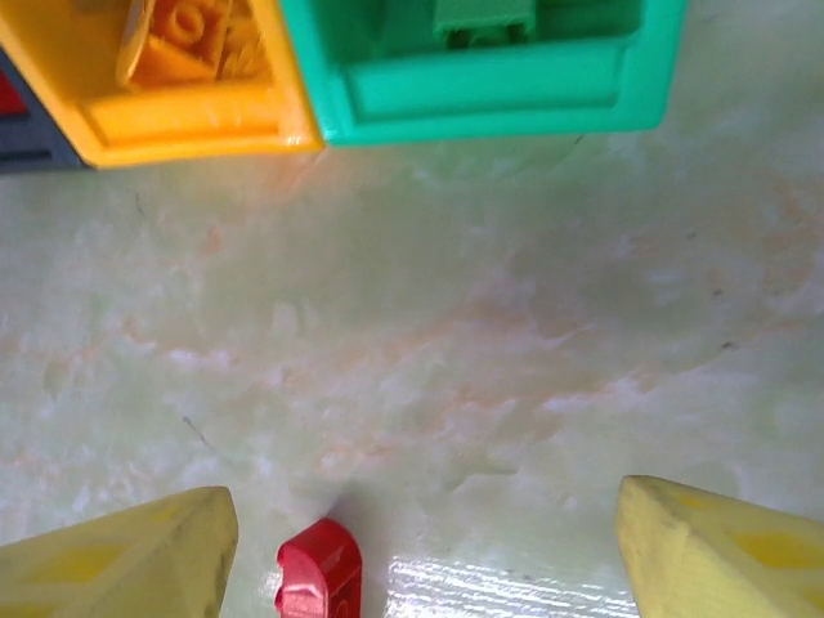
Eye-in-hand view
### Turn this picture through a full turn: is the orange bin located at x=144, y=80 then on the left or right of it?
left

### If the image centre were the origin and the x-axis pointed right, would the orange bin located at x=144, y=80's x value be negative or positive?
negative

